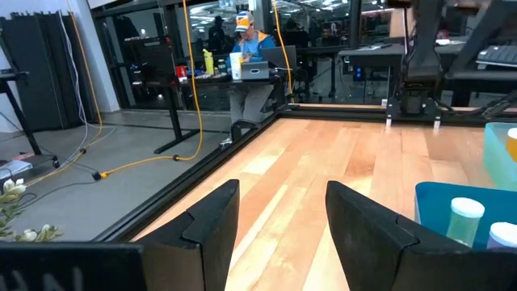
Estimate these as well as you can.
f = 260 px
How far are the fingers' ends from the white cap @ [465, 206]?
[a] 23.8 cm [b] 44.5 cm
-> a
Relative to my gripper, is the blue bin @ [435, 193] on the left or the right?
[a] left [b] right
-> b
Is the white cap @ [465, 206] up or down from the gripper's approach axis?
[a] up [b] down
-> b
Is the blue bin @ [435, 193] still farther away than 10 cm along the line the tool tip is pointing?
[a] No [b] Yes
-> b
